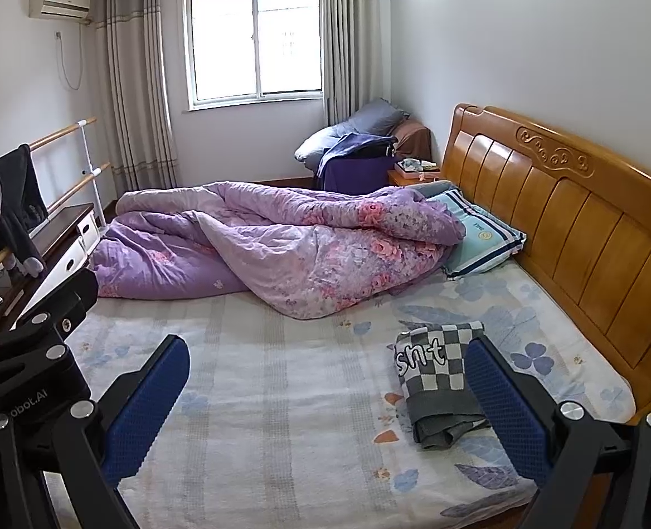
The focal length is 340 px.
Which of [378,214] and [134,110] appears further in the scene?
[134,110]

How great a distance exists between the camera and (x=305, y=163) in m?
2.968

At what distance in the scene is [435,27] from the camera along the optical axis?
6.927ft

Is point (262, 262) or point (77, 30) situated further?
point (77, 30)

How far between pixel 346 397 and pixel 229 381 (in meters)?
0.328

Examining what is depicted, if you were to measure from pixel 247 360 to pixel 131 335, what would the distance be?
44.4 cm

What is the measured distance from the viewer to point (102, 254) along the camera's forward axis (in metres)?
1.320

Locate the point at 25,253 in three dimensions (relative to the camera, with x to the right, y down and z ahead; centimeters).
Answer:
(-177.9, -4.3, 148.3)

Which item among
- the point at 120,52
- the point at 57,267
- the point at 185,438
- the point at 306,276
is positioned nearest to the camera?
the point at 185,438

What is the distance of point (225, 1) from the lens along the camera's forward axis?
2.756 m

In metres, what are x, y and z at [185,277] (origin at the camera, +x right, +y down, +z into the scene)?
(-0.531, 0.052, 1.250)

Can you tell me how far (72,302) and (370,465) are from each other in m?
0.751

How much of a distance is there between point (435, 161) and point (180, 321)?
7.426ft

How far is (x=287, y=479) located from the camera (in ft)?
2.170

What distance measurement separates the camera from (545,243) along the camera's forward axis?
1237mm

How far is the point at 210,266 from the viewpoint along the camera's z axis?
1.293 meters

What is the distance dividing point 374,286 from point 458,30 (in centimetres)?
189.2

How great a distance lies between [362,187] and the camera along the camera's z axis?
255.7 cm

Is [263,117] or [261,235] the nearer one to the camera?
[261,235]

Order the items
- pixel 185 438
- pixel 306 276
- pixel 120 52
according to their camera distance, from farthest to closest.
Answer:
1. pixel 120 52
2. pixel 306 276
3. pixel 185 438

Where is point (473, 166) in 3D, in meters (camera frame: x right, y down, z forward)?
(0.831, -0.538, 1.765)

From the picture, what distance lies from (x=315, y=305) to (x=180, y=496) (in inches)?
29.17

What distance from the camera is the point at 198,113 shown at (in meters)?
3.278
